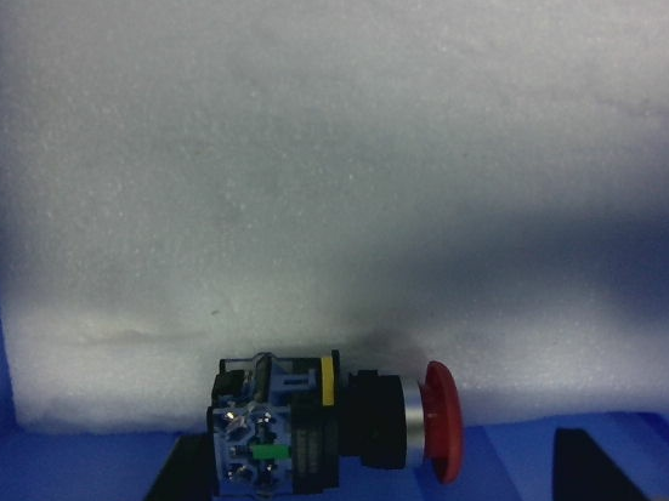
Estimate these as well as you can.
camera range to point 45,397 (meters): 0.192
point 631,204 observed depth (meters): 0.189
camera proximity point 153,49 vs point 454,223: point 153,49
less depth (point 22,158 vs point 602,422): point 22,158
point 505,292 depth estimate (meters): 0.195
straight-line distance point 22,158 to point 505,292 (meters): 0.160
